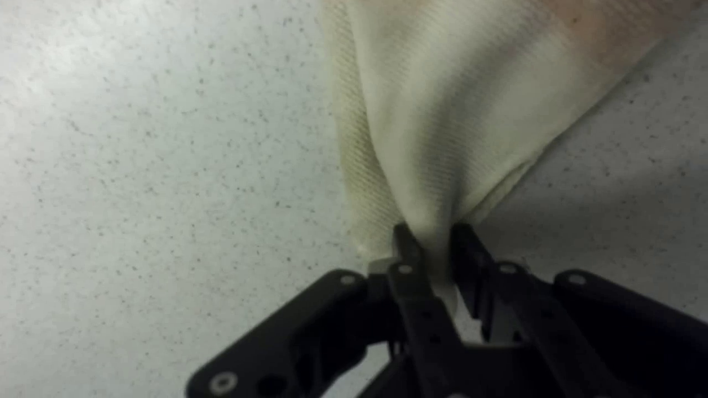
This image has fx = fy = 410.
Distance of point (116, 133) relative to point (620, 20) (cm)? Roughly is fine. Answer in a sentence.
Between point (620, 20) and point (116, 133), the distance is 20 cm.

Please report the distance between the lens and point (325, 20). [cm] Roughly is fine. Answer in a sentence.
Point (325, 20) appears at a camera distance of 15 cm.

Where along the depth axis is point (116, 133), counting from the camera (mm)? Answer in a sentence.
The distance between the lens and point (116, 133) is 181 mm.

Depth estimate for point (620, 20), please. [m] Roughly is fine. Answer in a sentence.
Along the camera's viewing axis, point (620, 20) is 0.13 m out.

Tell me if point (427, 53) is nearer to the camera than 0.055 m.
Nope.

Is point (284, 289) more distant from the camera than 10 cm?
Yep.

